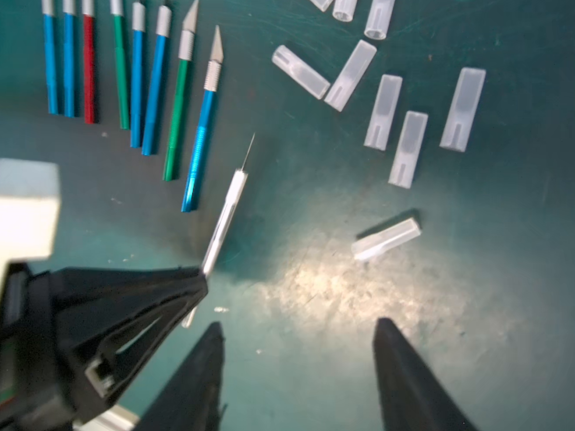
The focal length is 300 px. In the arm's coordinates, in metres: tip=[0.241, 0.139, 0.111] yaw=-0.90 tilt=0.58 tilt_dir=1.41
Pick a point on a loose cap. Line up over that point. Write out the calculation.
Loose cap: pixel (386, 239)
Going straight down, the gripper lands at: (361, 251)
Offset right in the picture ≈ 0.015 m
Offset up in the picture ≈ 0.010 m
Picture right, in the arm's axes = (cos(yaw), sin(yaw)) = (cos(-0.90), sin(-0.90)) = (0.622, -0.783)
Picture up, in the arm's axes = (-sin(yaw), cos(yaw)) = (0.783, 0.622)
Move = offset right * picture right + offset up * picture up = 0.015 * (0.622, -0.783) + 0.010 * (0.783, 0.622) = (0.017, -0.006) m
Goal = tip + move = (0.241, 0.139) + (0.017, -0.006) = (0.258, 0.133) m
Length of the move = sqrt(0.017^2 + (-0.006)^2) = 0.018 m
Lined up already (within 0.02 m)? 0.018 < 0.02, so yes
